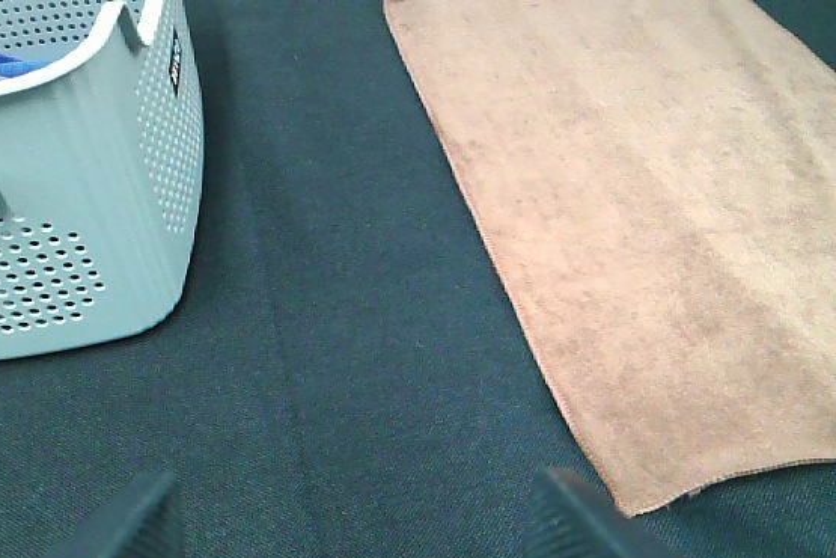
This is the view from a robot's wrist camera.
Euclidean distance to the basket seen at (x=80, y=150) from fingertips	0.307 m
